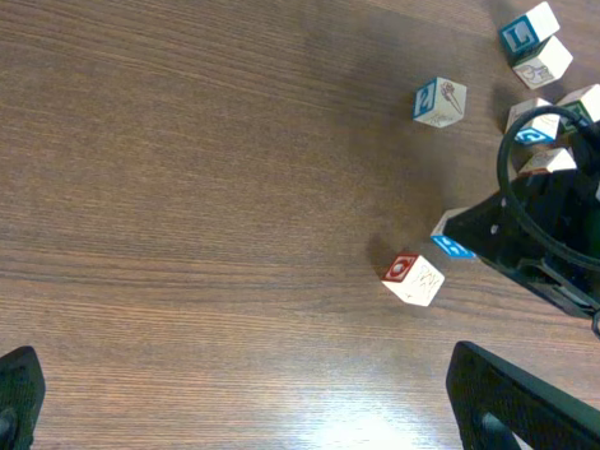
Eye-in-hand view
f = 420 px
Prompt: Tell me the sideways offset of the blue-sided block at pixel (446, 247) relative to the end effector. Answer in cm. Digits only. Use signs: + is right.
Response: +17.5

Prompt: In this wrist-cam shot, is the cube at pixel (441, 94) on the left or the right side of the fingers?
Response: right

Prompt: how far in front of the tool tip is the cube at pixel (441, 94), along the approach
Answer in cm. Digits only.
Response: 28.9

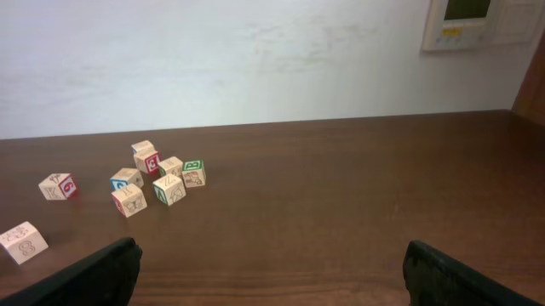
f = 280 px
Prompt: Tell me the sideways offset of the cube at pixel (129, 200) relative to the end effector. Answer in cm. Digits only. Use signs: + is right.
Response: -18.9

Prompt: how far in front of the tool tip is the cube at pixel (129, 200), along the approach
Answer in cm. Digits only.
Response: 23.5

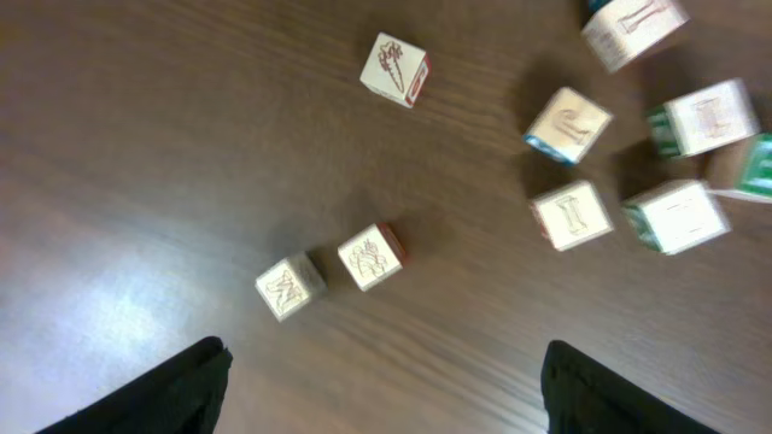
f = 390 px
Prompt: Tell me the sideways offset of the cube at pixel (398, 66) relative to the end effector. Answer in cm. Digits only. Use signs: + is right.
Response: +0.8

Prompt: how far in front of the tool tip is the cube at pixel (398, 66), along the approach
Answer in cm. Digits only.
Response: 17.7

